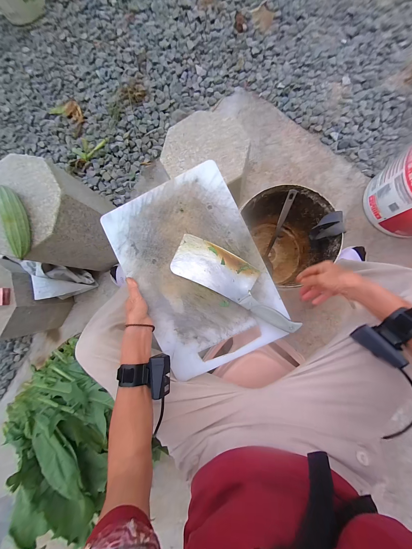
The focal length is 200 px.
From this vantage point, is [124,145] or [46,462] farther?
[124,145]

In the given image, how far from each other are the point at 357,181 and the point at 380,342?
758 millimetres

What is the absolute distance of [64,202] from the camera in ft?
1.75

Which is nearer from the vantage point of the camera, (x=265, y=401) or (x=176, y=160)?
(x=265, y=401)

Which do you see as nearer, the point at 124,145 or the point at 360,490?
the point at 360,490

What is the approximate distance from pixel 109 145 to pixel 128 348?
961mm

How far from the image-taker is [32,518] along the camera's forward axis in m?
0.51

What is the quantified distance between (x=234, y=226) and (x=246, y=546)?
0.42m

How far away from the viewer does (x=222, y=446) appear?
337 mm

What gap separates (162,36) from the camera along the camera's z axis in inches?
36.34

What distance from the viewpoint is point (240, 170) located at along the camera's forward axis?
0.63m

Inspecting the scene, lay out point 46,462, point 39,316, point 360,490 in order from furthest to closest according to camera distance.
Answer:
point 39,316 > point 46,462 > point 360,490

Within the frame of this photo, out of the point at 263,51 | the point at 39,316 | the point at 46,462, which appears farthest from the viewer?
the point at 263,51

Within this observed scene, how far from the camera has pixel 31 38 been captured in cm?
100.0

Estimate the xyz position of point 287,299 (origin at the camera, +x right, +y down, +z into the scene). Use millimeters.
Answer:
(328, 101, 811)

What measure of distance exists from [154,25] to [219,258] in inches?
49.12

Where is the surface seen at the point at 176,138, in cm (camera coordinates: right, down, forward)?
(-9.5, -44.6, 66.1)

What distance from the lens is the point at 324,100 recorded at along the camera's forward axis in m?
0.83

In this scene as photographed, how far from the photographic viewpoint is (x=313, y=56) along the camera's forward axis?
2.759ft

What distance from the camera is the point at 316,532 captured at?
19.9 cm

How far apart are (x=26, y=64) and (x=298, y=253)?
5.164 feet

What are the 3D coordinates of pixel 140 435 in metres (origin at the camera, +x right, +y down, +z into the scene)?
(-0.104, 0.255, 0.321)

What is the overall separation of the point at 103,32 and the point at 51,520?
181.5 cm
